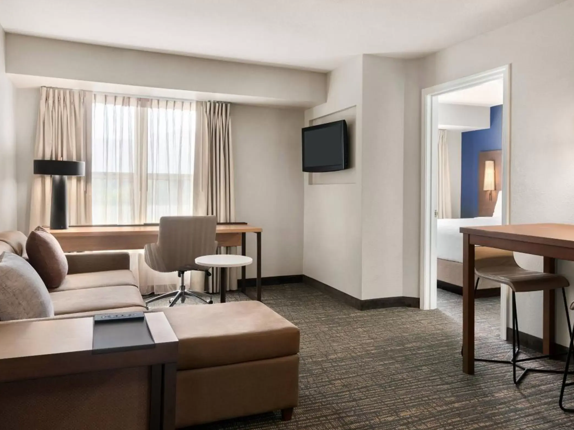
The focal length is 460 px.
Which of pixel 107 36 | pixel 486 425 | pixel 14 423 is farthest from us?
pixel 107 36

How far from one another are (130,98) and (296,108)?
74.4 inches

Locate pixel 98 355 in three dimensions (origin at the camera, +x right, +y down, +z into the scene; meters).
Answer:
(-0.61, 0.45, 1.54)

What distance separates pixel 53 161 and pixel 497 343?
401 centimetres

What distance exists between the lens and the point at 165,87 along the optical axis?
453 cm

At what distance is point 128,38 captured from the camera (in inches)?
159

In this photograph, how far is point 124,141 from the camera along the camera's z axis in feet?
16.2

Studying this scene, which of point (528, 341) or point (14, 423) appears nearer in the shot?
point (14, 423)

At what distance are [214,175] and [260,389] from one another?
3.32m

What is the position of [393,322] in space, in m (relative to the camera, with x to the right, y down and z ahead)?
(0.93, 0.93, 3.99)

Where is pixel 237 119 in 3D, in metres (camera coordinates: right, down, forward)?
(-0.57, -1.13, 5.40)

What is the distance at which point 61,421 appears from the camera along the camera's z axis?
5.94 feet

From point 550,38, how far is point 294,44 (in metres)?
2.05

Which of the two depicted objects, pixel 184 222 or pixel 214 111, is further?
pixel 214 111

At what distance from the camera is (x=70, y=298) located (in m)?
2.89

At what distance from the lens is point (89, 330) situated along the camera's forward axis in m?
1.77

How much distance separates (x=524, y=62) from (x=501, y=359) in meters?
2.13

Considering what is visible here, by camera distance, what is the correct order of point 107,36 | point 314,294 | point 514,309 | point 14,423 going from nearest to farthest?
point 14,423
point 514,309
point 107,36
point 314,294

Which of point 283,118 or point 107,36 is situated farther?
point 283,118

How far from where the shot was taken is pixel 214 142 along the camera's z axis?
5.22 m

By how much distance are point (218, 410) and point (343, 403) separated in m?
0.71

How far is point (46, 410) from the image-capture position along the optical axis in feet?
5.87

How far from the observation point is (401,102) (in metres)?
4.41
